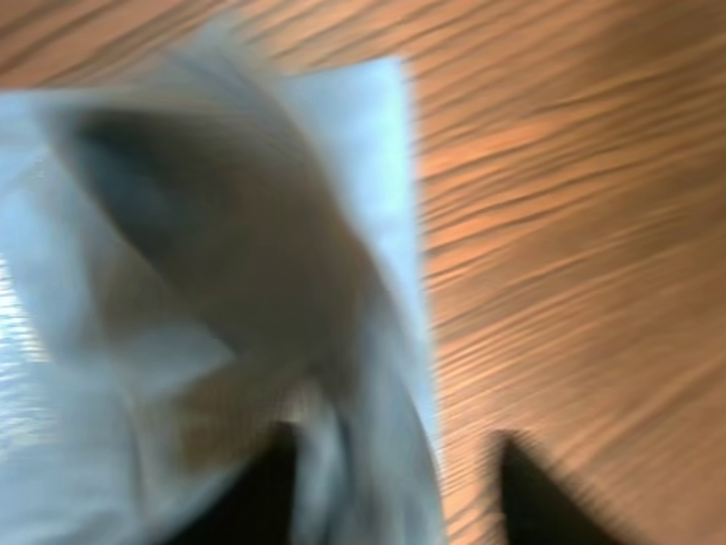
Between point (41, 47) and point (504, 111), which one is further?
point (504, 111)

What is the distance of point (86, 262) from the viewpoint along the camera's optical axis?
0.20 metres

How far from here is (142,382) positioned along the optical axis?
21.3 centimetres

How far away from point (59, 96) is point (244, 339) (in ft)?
0.37

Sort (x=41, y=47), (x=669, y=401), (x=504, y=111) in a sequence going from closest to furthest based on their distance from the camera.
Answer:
(x=41, y=47) < (x=504, y=111) < (x=669, y=401)

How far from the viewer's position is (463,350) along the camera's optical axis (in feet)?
0.75

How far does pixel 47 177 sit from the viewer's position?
0.611ft

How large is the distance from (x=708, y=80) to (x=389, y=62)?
6.14 inches

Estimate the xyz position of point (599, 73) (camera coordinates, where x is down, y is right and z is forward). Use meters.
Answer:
(-0.089, 0.106, 0.211)

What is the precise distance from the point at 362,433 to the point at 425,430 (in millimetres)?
30

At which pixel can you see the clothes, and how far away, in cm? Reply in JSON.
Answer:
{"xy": [144, 259], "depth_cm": 20.2}

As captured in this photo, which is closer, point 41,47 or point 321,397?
point 41,47

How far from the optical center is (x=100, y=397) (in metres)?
0.21

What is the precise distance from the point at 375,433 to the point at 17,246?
16.5 centimetres

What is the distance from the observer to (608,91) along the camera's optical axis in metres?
0.21

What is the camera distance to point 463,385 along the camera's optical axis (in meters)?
0.23

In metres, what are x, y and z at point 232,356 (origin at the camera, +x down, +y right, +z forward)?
(0.036, -0.056, 0.218)

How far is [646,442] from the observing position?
259mm
